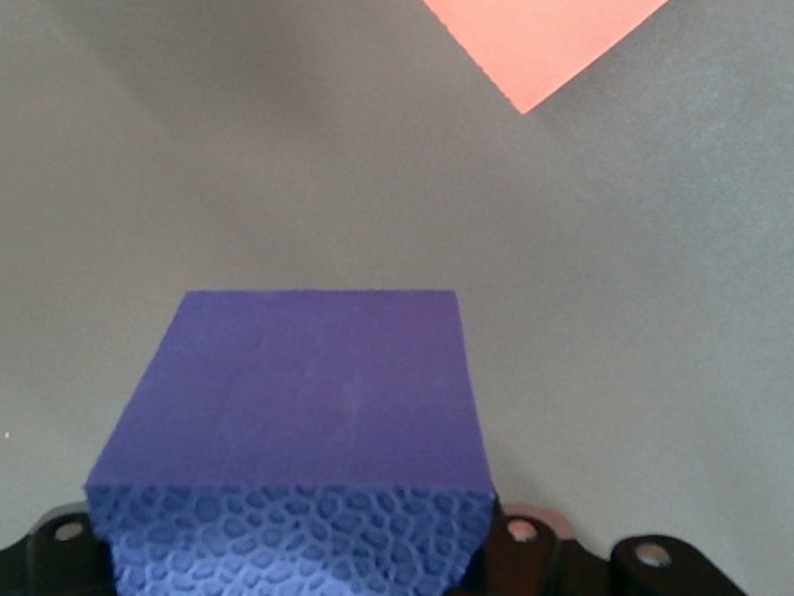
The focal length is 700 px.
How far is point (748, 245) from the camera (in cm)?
27.2
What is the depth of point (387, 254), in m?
0.296
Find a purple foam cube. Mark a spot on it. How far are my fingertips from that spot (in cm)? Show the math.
Where the fingertips would meet: pixel (315, 489), depth ≈ 16.4 cm
Purple foam cube: pixel (291, 489), depth ≈ 9.9 cm
Forward = object depth - fingertip depth = 9.9 - 16.4 = -6.5 cm
Right of the fingertips ≈ 0.1 cm
Down from the fingertips ≈ -2.5 cm
Total distance = √(forward² + right² + down²) = √((-6.5)² + 0.1² + (-2.5)²) = 7.0 cm
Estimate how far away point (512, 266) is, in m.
0.291
